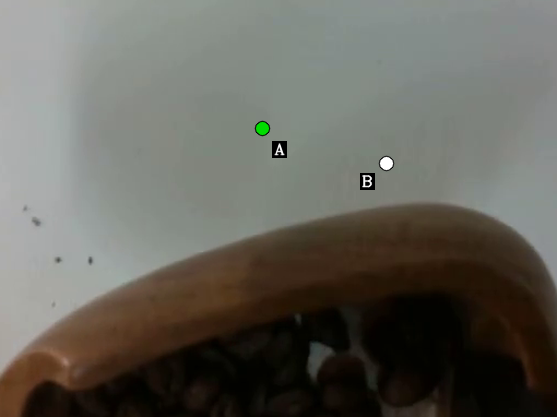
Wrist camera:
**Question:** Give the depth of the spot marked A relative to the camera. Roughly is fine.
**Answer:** 170mm

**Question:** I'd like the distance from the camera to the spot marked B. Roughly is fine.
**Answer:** 170mm

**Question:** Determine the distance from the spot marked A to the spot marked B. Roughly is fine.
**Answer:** 33mm

